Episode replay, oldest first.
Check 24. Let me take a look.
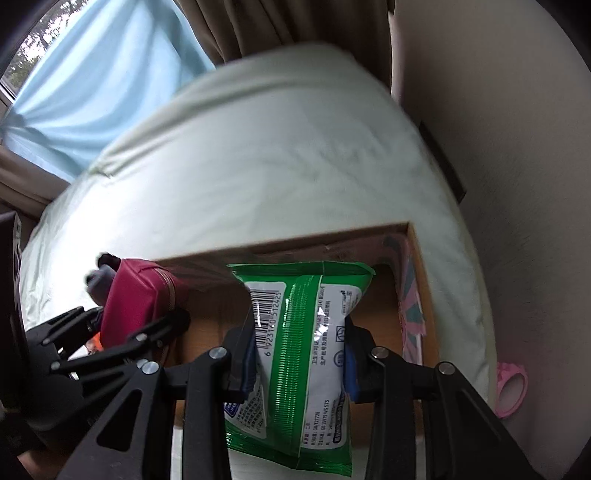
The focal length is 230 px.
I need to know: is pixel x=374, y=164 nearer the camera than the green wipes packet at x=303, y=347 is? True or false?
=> False.
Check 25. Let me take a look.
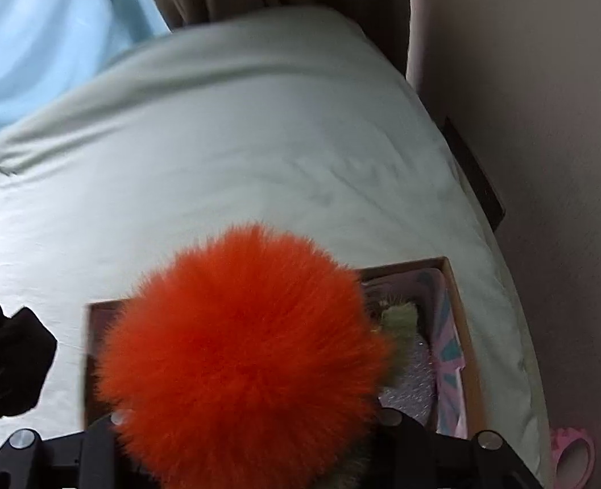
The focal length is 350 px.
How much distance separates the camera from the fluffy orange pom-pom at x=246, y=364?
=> 6.2 cm.
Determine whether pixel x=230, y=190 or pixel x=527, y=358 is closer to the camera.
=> Pixel x=527, y=358.
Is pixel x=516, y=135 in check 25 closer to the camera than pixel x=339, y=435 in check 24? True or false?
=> False.
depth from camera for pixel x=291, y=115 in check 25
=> 46.3 cm.
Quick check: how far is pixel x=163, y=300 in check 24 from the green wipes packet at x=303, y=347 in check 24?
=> 10.4 cm.
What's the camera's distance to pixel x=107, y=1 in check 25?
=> 62.6 cm.
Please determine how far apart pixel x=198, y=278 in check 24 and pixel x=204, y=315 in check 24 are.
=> 6.0 cm.
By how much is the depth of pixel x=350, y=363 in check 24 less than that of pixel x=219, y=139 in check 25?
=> 38.7 cm.
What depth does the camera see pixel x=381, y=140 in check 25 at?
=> 42.5 cm.
